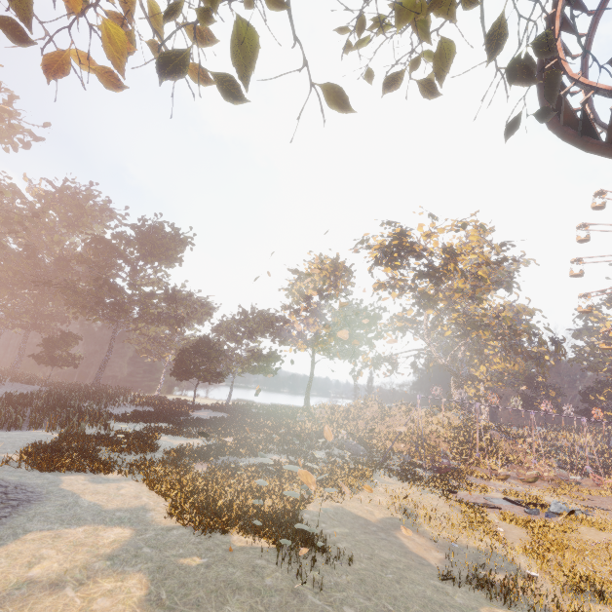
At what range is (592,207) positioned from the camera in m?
46.5

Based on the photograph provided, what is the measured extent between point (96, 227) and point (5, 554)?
64.1 meters

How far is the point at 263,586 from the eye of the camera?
720cm

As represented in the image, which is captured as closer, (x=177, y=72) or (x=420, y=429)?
(x=177, y=72)

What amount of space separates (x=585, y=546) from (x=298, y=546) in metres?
13.9

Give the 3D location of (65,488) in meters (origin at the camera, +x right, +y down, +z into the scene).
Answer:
(-8.44, 6.42, 11.01)

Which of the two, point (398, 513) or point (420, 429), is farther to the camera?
point (420, 429)

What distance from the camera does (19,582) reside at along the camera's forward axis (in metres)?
6.31

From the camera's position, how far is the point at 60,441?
16048 millimetres

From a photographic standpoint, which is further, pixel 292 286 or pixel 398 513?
pixel 292 286

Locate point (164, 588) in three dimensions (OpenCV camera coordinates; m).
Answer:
(-3.03, 6.02, 6.69)

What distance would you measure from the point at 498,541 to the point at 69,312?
6851 centimetres

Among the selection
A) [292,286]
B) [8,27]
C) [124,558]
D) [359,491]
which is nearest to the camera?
[8,27]

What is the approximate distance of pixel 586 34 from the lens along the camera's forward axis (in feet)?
37.9

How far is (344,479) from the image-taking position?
51.9 ft

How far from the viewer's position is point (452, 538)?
12045mm

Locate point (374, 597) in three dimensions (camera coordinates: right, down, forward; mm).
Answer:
(1629, 6947, 7454)

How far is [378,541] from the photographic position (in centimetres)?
1081

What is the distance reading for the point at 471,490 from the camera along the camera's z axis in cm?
2220

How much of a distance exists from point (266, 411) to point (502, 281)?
138 ft

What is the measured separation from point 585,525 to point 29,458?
27.3 m

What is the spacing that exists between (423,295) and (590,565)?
29.3 m

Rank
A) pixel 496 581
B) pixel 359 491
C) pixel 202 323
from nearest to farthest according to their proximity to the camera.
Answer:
pixel 496 581 → pixel 359 491 → pixel 202 323
